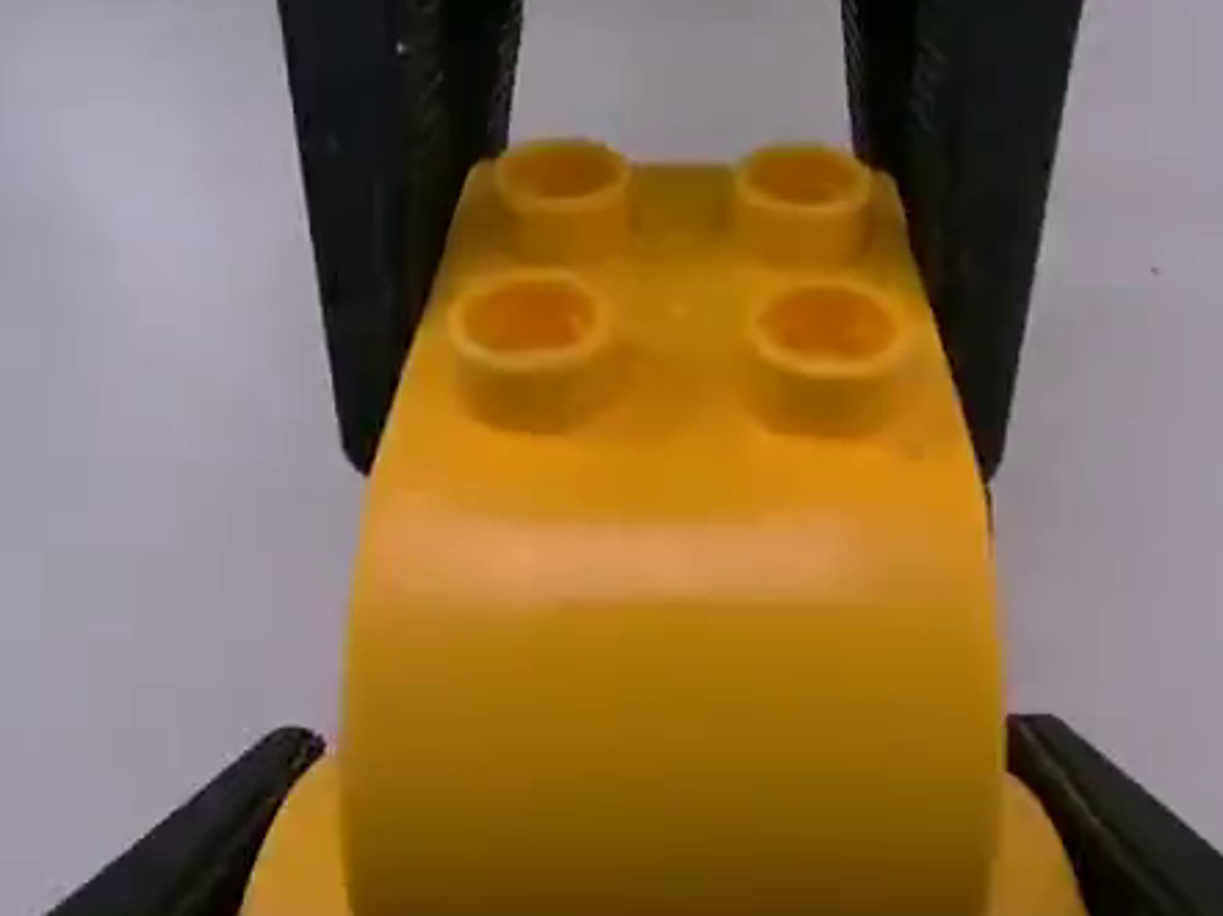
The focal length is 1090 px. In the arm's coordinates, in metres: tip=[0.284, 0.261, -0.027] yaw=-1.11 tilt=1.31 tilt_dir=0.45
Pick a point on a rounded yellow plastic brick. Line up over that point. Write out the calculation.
Rounded yellow plastic brick: at (665, 665)
Where the gripper would land: (675, 784)
Gap right in the image ≈ -0.002 m
Gap up in the image ≈ -0.018 m (as if seen from straight overhead; perspective puts the point's pixel above the landing spot)
Image right, in the arm's axes = (cos(yaw), sin(yaw)) = (cos(-1.11), sin(-1.11)) = (0.445, -0.896)
Image up, in the arm's axes = (-sin(yaw), cos(yaw)) = (0.896, 0.445)
Move = gap right × image right + gap up × image up = -0.002 × (0.445, -0.896) + (-0.018) × (0.896, 0.445) = (-0.017, -0.006) m
Goal = tip + move = (0.284, 0.261) + (-0.017, -0.006) = (0.267, 0.255) m
Distance to move = √((-0.017)² + (-0.006)²) = 0.018 m
Lined up already (within 0.02 m)? 0.018 < 0.02, so yes
